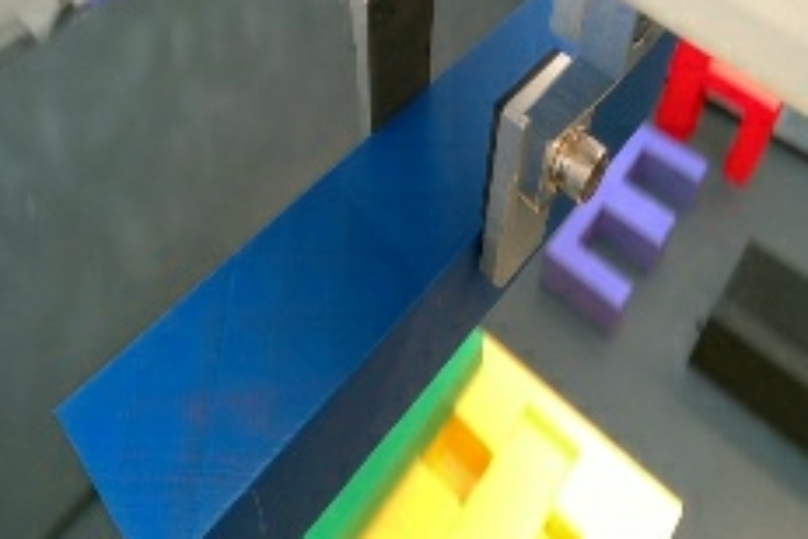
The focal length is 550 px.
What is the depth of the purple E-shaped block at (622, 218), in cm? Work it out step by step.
Real span ≈ 15.5 cm
Edge pixels: (570, 302), (671, 142)
Span in the image = √((671 - 570)² + (302 - 142)²) = 189 px
Depth = focal length × real span / span in the image = 550 × 15.5 / 189 = 45.1 cm
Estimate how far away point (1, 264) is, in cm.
35.2
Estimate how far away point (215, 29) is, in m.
0.426
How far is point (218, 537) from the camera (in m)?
0.111
